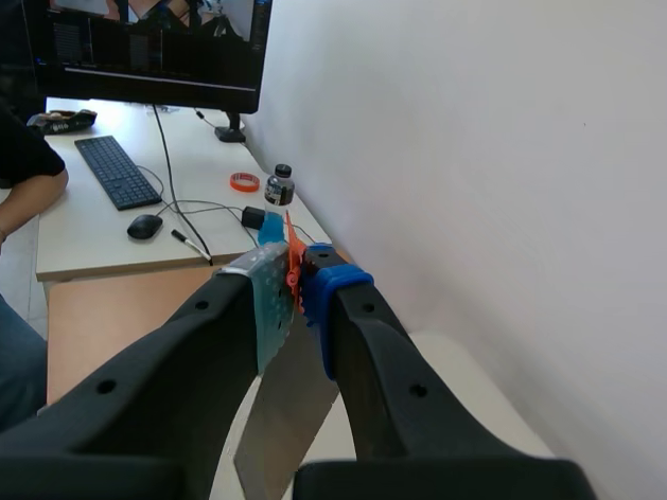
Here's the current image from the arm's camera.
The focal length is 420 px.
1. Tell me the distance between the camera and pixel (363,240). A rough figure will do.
1075 mm
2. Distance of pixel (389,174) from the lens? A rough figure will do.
957 mm
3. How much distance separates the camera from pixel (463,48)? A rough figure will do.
743 mm
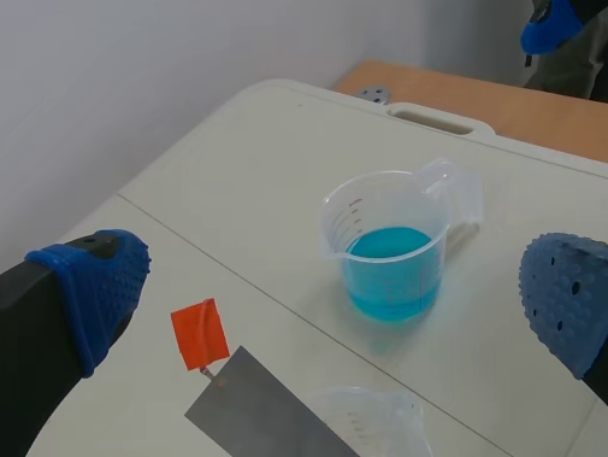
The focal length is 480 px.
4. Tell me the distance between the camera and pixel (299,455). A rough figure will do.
248 mm
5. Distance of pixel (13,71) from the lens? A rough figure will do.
573 mm
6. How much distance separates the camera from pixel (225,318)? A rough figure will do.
409 mm
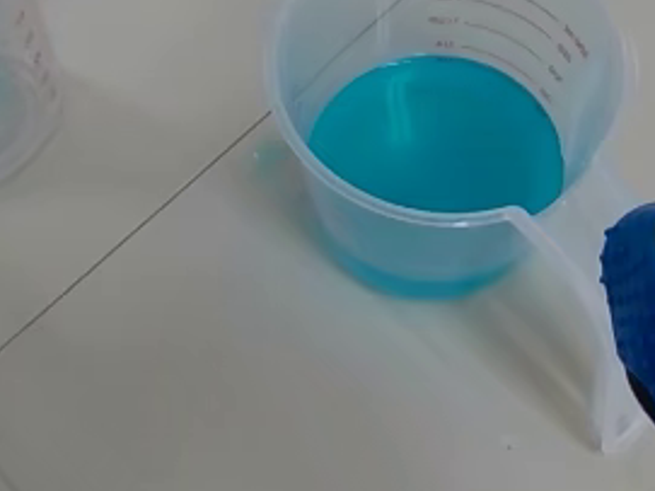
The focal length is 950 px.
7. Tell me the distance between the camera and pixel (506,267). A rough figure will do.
291 mm
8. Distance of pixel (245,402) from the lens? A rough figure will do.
295 mm
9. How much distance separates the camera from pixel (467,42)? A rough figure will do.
291 mm
